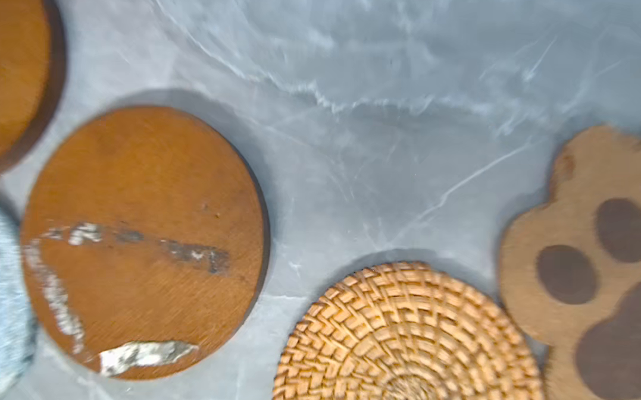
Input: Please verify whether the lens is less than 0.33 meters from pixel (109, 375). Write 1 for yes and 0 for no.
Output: 1
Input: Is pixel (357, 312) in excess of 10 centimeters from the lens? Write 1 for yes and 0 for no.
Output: 1
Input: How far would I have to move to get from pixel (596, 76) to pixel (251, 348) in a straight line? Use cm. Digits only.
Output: 17.9
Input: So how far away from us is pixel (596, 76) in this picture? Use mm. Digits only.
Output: 164
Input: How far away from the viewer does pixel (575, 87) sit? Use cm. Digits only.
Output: 16.5
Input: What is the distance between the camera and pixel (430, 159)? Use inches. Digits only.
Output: 6.7
